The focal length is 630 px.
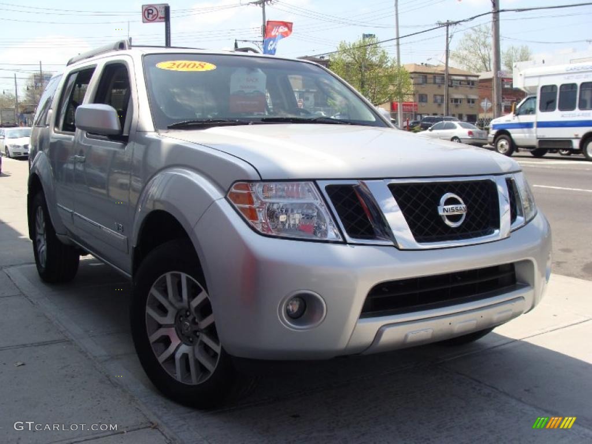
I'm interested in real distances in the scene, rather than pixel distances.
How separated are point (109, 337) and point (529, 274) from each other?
2.73 metres

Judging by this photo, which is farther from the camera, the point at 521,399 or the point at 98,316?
the point at 98,316

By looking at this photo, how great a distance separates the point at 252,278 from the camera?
253 cm

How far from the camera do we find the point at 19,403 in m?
3.26

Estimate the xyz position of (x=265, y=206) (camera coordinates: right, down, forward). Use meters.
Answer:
(-0.13, -0.06, 2.64)

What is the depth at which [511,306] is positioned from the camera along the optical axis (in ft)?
9.96

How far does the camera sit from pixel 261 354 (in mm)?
2623

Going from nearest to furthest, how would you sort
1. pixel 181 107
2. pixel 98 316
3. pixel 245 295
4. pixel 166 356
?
pixel 245 295, pixel 166 356, pixel 181 107, pixel 98 316

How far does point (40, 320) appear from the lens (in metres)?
4.65

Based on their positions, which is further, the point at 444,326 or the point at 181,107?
the point at 181,107

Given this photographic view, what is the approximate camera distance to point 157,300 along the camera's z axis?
3.25 m

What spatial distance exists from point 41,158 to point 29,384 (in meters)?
2.49

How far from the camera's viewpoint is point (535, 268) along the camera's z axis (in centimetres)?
313

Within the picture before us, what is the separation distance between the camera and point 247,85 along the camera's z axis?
165 inches

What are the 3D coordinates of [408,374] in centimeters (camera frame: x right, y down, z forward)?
(66, 89, 370)

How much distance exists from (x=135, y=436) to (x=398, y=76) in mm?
50370

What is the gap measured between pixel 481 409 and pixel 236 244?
1.61m

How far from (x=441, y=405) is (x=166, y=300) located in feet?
4.95

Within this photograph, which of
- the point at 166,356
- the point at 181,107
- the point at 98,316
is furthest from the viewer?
the point at 98,316

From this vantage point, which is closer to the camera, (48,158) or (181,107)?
(181,107)

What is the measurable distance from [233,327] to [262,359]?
0.18 meters

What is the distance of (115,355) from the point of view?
3928mm

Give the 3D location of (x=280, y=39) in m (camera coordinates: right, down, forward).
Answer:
(-0.73, -8.35, 28.89)
